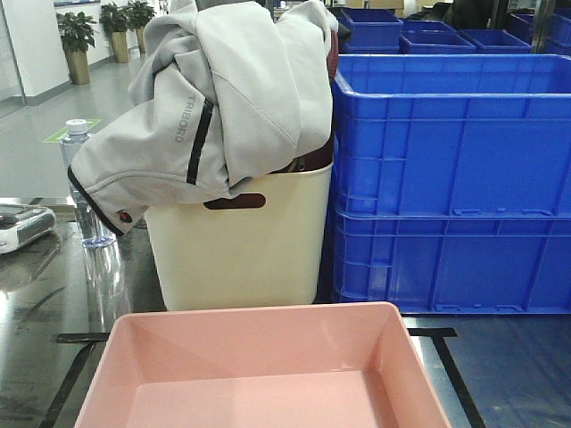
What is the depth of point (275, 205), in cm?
55.3
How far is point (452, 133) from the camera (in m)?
0.536
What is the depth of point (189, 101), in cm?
41.6
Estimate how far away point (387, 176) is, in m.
0.555
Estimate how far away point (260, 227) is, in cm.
56.7
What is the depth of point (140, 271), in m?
0.758
